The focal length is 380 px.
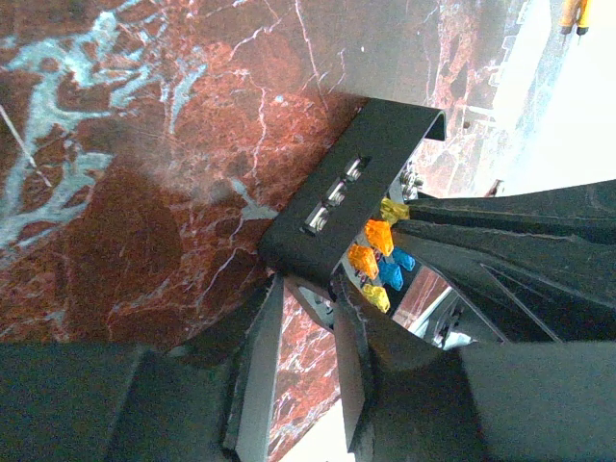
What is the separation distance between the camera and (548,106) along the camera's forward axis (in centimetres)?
55.7

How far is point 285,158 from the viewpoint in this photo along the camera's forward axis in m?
0.133

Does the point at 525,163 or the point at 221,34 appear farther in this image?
the point at 525,163

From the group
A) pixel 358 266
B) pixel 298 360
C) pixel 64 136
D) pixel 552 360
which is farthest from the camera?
pixel 298 360

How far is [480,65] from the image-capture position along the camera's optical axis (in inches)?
10.28

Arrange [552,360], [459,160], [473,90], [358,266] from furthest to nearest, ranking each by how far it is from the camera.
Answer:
[459,160]
[473,90]
[358,266]
[552,360]

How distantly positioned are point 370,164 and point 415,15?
8.1cm

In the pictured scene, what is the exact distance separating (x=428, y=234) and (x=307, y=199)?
4.6 centimetres

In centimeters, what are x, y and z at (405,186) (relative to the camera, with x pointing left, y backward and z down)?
(-4.1, -16.0, -2.0)

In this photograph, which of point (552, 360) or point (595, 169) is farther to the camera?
point (595, 169)

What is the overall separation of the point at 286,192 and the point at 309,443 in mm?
197

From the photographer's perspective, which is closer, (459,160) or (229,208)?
(229,208)

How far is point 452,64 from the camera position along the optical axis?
222mm

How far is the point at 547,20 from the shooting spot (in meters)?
0.280

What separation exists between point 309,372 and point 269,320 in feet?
0.396

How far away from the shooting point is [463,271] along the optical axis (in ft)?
0.458

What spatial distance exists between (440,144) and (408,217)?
0.417ft

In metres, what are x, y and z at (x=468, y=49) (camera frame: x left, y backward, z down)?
(-0.099, -0.233, -0.114)

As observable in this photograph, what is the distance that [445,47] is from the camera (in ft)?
0.673

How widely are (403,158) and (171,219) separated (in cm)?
8.4

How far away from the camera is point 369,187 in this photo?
13.5 centimetres

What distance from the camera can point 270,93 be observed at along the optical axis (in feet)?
0.383

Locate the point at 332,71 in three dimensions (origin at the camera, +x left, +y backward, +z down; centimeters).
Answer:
(-0.9, -13.7, -5.8)
